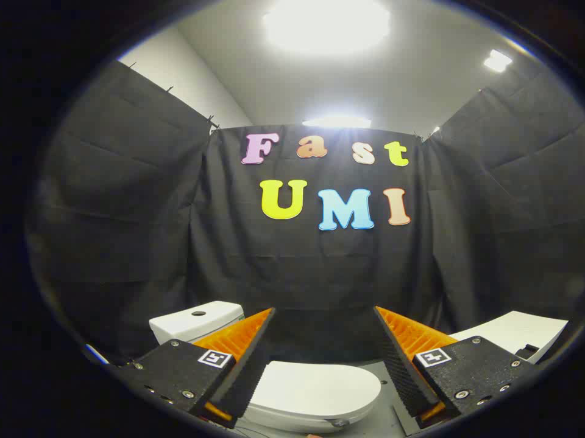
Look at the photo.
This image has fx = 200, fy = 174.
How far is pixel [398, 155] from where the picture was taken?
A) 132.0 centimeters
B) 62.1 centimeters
A
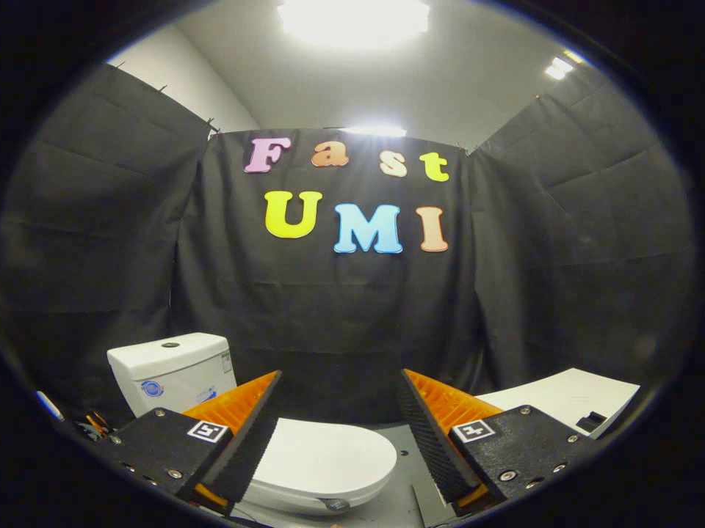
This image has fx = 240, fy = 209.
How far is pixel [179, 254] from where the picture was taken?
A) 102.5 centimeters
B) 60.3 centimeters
A
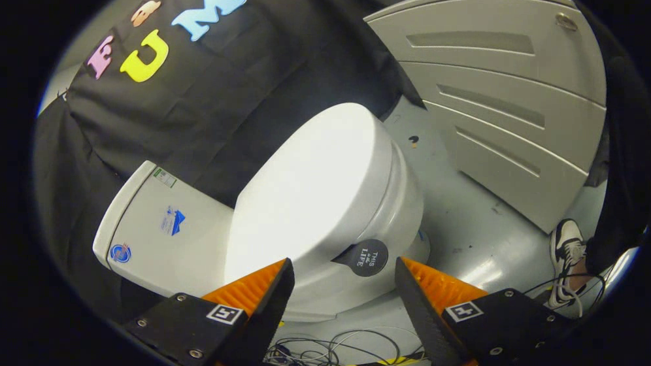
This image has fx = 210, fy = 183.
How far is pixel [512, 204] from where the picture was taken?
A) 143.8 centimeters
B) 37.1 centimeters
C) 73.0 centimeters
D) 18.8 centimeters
B
